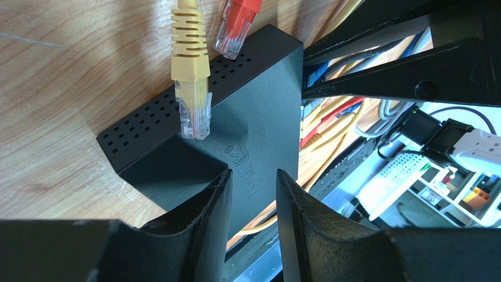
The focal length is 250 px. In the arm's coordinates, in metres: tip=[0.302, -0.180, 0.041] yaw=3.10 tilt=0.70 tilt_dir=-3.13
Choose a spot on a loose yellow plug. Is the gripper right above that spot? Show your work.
Loose yellow plug: pixel (193, 111)
Where the gripper would land: (241, 164)
Gap right in the image ≈ -0.028 m
Gap up in the image ≈ 0.063 m
Image right, in the arm's axes = (cos(yaw), sin(yaw)) = (cos(3.10), sin(3.10)) = (-0.999, 0.042)
Image up, in the arm's axes = (-sin(yaw), cos(yaw)) = (-0.042, -0.999)
Move = gap right × image right + gap up × image up = -0.028 × (-0.999, 0.042) + 0.063 × (-0.042, -0.999) = (0.025, -0.064) m
Goal = tip + move = (0.302, -0.180) + (0.025, -0.064) = (0.327, -0.244) m
Distance to move = √(0.025² + (-0.064)²) = 0.069 m
Lined up (within 0.02 m)? 0.069 ≥ 0.02, so no
